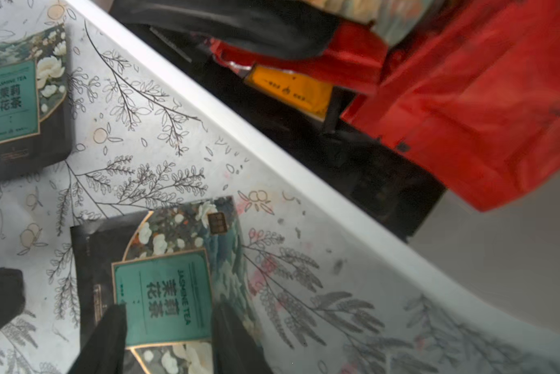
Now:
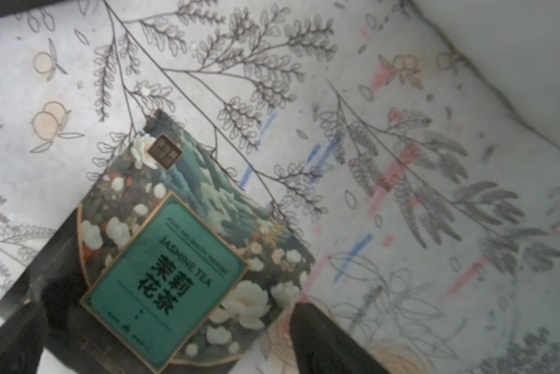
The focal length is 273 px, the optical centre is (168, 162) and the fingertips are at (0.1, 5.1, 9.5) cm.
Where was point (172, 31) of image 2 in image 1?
[103, 180]
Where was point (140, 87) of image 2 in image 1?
[82, 214]
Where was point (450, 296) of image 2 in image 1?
out of view
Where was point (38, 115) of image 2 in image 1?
[24, 231]
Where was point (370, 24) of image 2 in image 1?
[230, 170]
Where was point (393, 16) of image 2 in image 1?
[246, 165]
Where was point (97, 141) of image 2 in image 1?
[54, 248]
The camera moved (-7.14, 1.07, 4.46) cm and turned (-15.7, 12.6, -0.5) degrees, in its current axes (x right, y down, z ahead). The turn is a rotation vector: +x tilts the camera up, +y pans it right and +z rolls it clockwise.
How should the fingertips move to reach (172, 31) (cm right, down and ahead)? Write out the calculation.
In image 1: (103, 180)
Lens distortion: small
With the camera's turn undone = (103, 180) rotated by (15.7, -12.6, 0.5) degrees = (33, 101)
Disparity in x = 33 - 172 = -139 px
Pixels from centre = 33 - 168 = -135 px
Depth = (focal length × move right - pixels from centre × move ahead) / disparity = (273 × (-7.14) - (-135) × 4.46) / (-139) = (-1949.22 - (-602.1)) / (-139) = -1347.12 / (-139) = 9.7 cm
Right of the camera ≈ 0.1 cm
Down from the camera ≈ -4.3 cm
From the fingertips = (right, down, depth) - fingertips = (0.1, -4.3, 9.7) - (0.1, 5.1, 9.5) = (0.0, -9.4, 0.2) cm
Would the fingertips close on that exact spot? no
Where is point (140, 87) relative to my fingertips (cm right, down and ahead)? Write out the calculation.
In image 1: (82, 214)
Lens distortion: small
With the camera's turn undone = (82, 214) rotated by (15.7, -12.6, 0.5) degrees = (11, 139)
Disparity in x = 11 - 140 = -129 px
Pixels from centre = 11 - 168 = -157 px
Depth = (focal length × move right - pixels from centre × move ahead) / disparity = (273 × (-7.14) - (-157) × 4.46) / (-129) = (-1949.22 - (-700.22)) / (-129) = -1249 / (-129) = 9.7 cm
Right of the camera ≈ -1.0 cm
Down from the camera ≈ -2.5 cm
From the fingertips = (right, down, depth) - fingertips = (-1.0, -2.5, 9.7) - (0.1, 5.1, 9.5) = (-1.1, -7.6, 0.2) cm
Would the fingertips close on that exact spot? no
